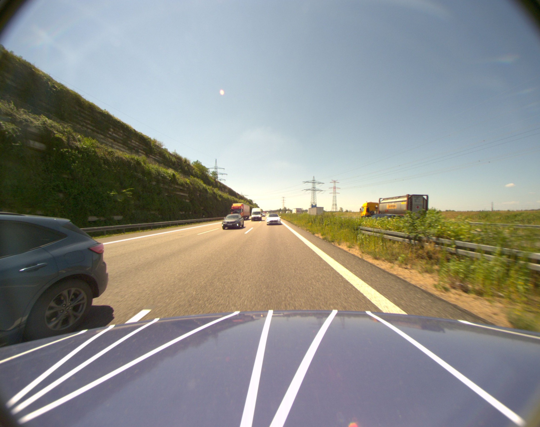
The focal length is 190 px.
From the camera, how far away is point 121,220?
68.7ft

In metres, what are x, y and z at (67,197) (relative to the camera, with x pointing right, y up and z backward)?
(-16.59, 1.48, -15.43)

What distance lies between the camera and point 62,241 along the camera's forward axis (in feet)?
8.62

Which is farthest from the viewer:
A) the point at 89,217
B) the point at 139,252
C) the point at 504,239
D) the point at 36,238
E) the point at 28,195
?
the point at 89,217

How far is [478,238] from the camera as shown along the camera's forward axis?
176 inches

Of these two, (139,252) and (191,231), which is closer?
(139,252)

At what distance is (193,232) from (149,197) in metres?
12.8

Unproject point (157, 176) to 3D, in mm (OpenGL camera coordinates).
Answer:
(-17214, 5924, -28670)

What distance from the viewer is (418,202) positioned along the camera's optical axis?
21.3 meters

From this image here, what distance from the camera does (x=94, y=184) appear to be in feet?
58.4

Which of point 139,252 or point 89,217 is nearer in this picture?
point 139,252

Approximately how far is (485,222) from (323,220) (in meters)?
22.2

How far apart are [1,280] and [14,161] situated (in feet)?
59.8

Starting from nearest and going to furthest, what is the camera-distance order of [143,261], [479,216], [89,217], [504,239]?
1. [504,239]
2. [143,261]
3. [89,217]
4. [479,216]

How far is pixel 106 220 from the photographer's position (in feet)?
61.9

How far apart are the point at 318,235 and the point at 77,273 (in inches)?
477

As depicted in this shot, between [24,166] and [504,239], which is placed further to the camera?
[24,166]

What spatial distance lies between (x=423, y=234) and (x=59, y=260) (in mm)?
7432

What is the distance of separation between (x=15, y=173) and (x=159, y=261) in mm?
14377

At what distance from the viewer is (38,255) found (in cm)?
234

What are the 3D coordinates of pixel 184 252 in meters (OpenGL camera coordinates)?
(-3.87, -1.65, -8.43)

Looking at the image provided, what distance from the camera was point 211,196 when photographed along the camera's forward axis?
54086 millimetres

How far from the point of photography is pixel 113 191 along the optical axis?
19264 millimetres
